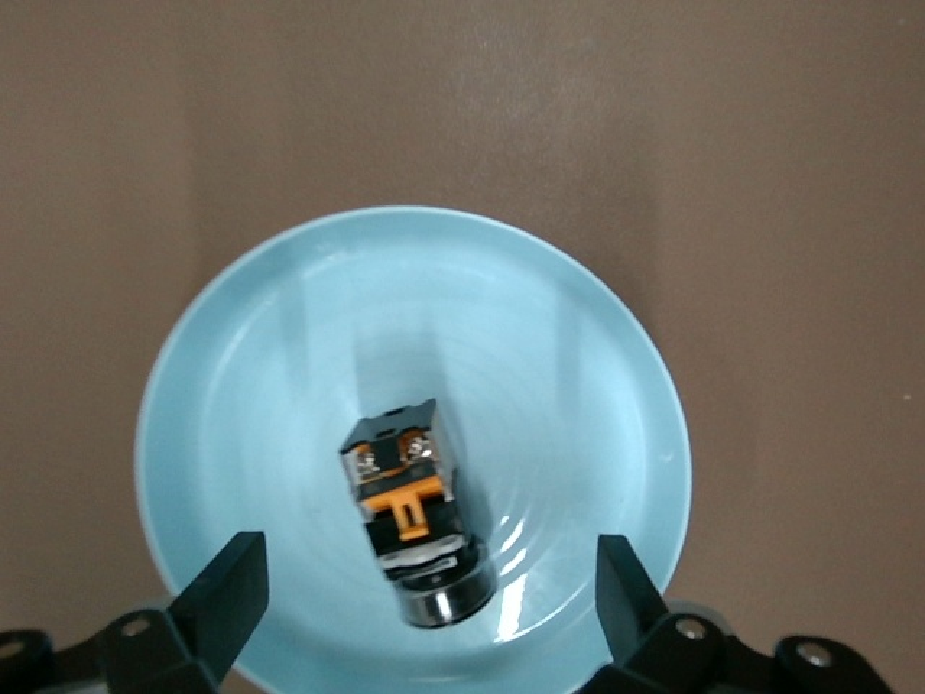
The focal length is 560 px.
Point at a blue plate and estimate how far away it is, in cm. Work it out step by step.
Location: (364, 311)
Edge pixels: (136, 450), (688, 450)
Size in pixels = 688 - 136 = 552 px
Physical size ≈ 18.3 cm
Distance = focal length * physical size / size in pixels = 560 * 18.3 / 552 = 18.6 cm
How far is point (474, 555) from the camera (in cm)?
18.4
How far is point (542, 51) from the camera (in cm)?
18.1
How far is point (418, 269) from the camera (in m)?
0.187
